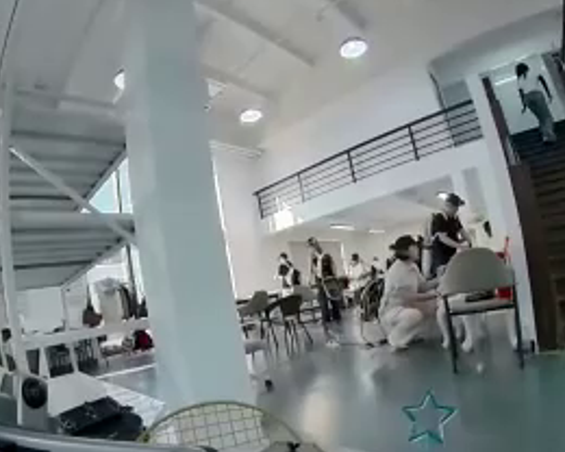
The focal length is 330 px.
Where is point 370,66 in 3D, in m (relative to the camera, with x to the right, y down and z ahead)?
(1.840, -3.494, 6.849)

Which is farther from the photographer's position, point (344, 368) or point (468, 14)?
point (468, 14)

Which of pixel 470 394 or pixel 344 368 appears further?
pixel 344 368

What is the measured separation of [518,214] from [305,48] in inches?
250.95

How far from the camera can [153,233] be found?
1.046m

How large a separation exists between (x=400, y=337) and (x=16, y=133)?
283.0cm

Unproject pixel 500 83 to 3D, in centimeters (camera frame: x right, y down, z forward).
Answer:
(447.5, -315.1, 604.5)

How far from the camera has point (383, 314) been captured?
2694 mm

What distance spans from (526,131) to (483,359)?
4.486 metres

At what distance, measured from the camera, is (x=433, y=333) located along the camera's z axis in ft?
9.000

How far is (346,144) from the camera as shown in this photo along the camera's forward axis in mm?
7201

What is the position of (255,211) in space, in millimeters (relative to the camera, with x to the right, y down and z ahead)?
(-674, -358, 8257)

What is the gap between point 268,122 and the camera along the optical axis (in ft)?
28.562

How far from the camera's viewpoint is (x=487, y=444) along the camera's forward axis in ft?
3.200

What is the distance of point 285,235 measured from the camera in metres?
7.607

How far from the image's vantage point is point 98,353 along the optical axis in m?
5.258

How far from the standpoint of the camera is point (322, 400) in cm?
187.9

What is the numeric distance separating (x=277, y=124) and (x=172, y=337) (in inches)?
320.76

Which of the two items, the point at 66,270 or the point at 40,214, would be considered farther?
the point at 66,270

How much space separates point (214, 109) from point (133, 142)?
24.289 ft

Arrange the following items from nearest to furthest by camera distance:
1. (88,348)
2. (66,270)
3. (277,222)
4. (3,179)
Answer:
1. (3,179)
2. (66,270)
3. (88,348)
4. (277,222)

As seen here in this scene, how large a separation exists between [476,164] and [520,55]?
3.131 metres

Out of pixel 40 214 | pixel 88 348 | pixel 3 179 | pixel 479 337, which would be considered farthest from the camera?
pixel 88 348
